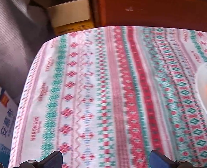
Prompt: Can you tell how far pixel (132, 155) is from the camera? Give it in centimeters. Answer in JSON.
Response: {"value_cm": 19.4}

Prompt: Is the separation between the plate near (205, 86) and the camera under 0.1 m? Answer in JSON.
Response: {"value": false}

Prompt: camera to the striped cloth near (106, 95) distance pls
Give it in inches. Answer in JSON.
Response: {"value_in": 10.4}

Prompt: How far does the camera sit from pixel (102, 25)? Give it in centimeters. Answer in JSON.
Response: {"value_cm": 37.4}

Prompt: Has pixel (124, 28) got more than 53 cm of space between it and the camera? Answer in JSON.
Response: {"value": false}

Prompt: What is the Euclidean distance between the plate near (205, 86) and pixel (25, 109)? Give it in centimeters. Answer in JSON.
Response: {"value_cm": 32.8}

